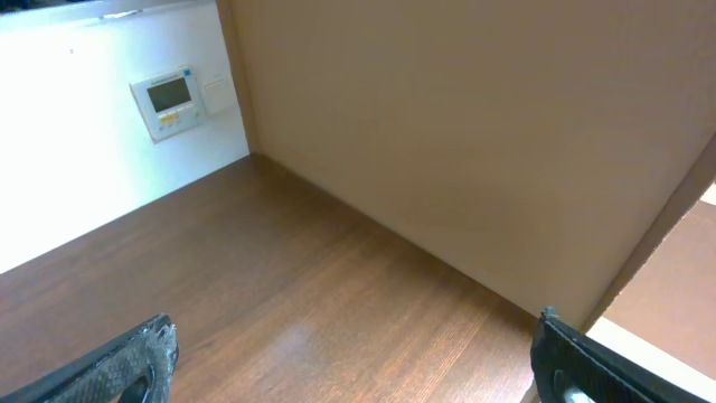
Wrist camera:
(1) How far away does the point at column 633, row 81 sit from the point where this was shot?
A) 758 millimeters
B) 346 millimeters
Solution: B
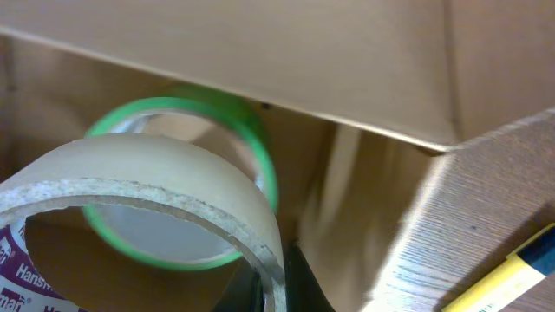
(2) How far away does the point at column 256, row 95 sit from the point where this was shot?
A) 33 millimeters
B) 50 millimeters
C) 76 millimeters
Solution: C
